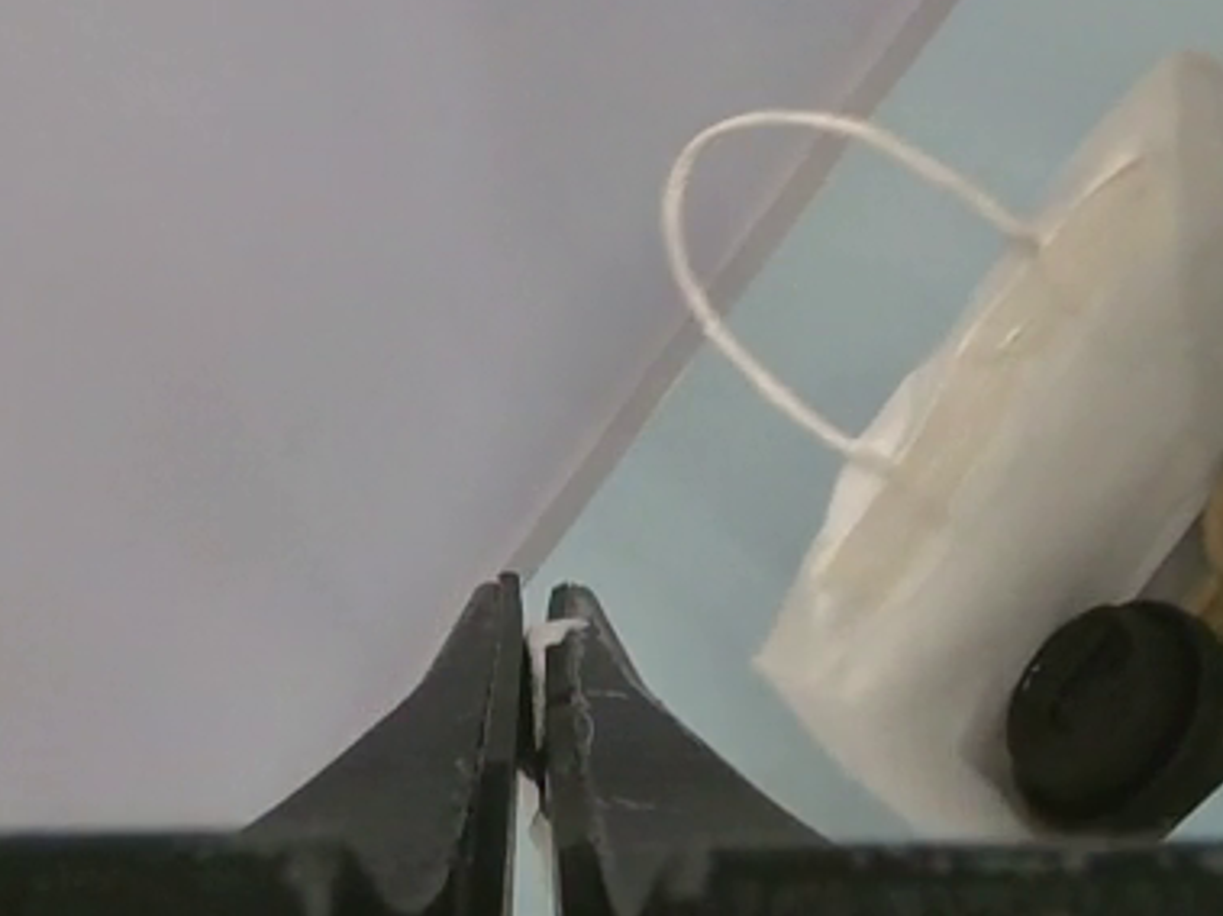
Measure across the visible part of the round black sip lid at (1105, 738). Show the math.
True span: about 8.4 cm
Opposite edges: (1035, 809), (1211, 633)
Span in pixels = sqrt((1211 - 1035)^2 + (809 - 633)^2) = 249 px
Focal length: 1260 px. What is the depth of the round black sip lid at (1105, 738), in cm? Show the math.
Depth = focal length * true span / span in pixels = 1260 * 8.4 / 249 = 42.5 cm
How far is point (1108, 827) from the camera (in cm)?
41.5
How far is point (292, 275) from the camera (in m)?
0.603
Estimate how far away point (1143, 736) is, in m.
0.413
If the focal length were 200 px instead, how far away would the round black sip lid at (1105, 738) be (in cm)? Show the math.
Depth = focal length * true span / span in pixels = 200 * 8.4 / 249 = 6.7 cm
